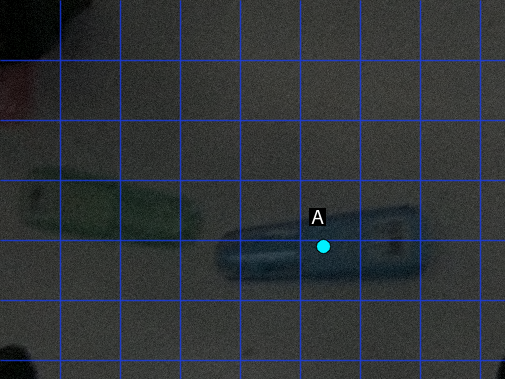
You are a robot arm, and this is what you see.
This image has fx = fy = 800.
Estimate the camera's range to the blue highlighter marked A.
30.6cm
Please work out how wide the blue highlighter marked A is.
2.4cm
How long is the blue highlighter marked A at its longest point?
8.5cm
